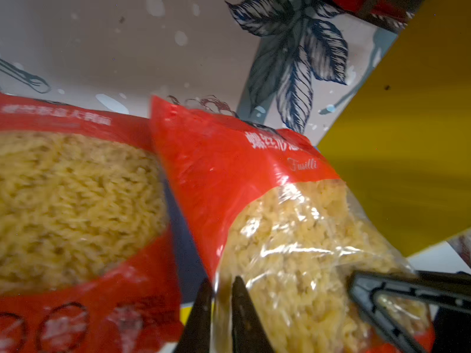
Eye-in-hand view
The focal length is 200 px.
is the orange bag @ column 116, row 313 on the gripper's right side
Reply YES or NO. NO
